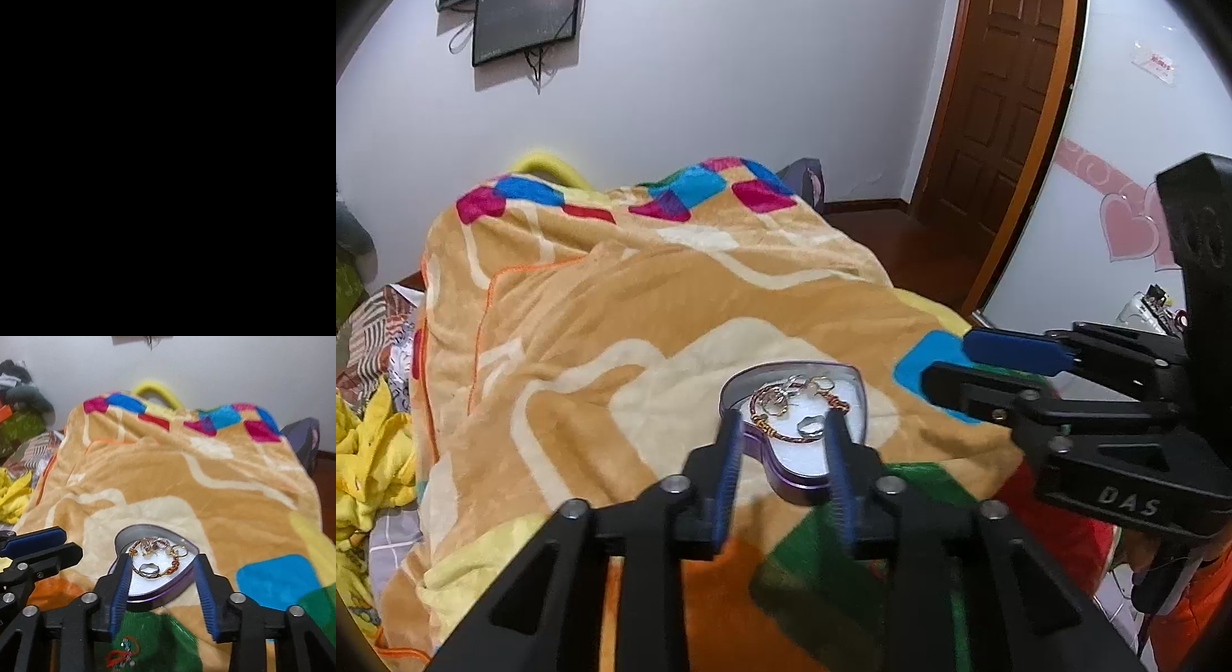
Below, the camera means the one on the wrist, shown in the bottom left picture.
| which nearer the surface at (238, 347) vs the purple heart-shaped tin at pixel (167, 592) | purple heart-shaped tin at pixel (167, 592) |
| camera-to-surface at (165, 360) distance (inches) | 43.6 |
| less depth (the surface at (301, 596) vs the surface at (273, 460)) | surface at (301, 596) |
| depth order the surface at (270, 372) vs the surface at (92, 586) - farther | surface at (270, 372) |
| line length the surface at (273, 460) to the purple heart-shaped tin at pixel (167, 592) (inches) | 19.1 |
| distance camera to the surface at (156, 589) (inches) | 6.9 |
